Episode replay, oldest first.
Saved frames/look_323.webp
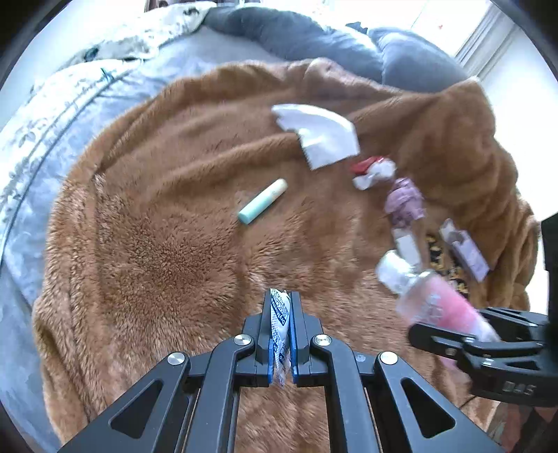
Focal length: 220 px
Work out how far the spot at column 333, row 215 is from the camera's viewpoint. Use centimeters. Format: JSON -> {"estimate_cm": 24.9}
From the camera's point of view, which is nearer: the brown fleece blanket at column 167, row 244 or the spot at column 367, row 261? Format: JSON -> {"estimate": "brown fleece blanket at column 167, row 244"}
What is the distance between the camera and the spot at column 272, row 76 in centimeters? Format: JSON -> {"estimate_cm": 31.2}
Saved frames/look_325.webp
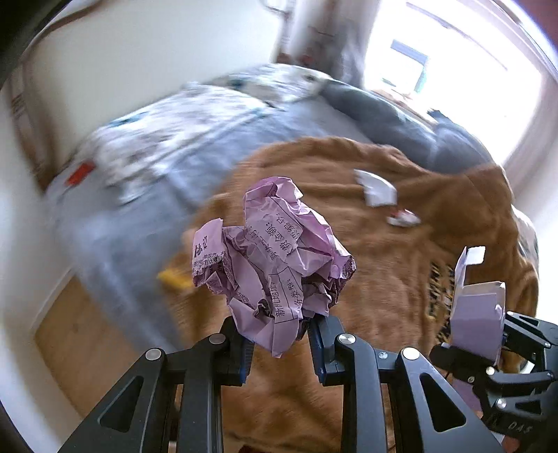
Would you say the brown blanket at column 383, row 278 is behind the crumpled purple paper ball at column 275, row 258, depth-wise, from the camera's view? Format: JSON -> {"estimate": true}
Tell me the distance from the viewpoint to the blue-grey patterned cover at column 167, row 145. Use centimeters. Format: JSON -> {"estimate_cm": 42.0}
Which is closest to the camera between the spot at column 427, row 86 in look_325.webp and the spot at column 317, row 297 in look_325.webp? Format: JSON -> {"estimate": "spot at column 317, row 297 in look_325.webp"}
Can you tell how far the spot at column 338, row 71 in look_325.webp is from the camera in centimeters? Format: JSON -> {"estimate_cm": 139.7}
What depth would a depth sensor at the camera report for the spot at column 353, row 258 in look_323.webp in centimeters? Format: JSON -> {"estimate_cm": 23.4}
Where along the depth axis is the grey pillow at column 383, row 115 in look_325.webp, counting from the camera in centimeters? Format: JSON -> {"estimate_cm": 75.0}
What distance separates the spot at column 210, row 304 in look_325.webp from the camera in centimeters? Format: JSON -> {"estimate_cm": 27.9}
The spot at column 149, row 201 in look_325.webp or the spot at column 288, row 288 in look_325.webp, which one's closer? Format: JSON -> {"estimate": "spot at column 288, row 288 in look_325.webp"}
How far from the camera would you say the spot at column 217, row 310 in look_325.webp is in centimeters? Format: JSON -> {"estimate_cm": 27.6}
